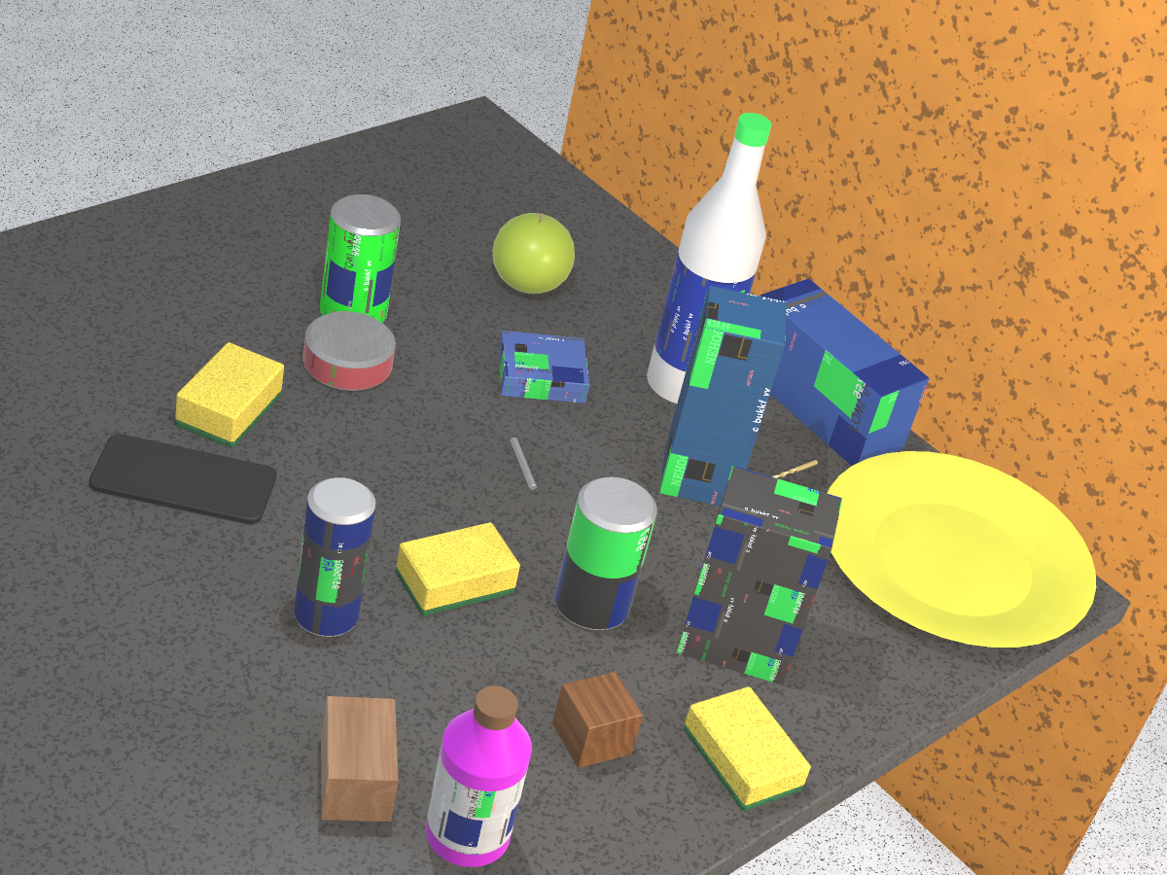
3D distance between the sponge located at (229, 395) and the block located at (597, 719) (feet)	1.6
the sponge located at (229, 395) observed depth (feet)	5.7
the block located at (597, 719) camera range (feet)	5.0
d(pixel (942, 514), the can located at (360, 256)) (feet)	2.0
the can located at (360, 256) distance from viewpoint (feet)	6.1
point-to-point distance pixel (174, 654)–pixel (698, 256) (feet)	2.0
pixel (174, 654) z-depth (feet)	5.1
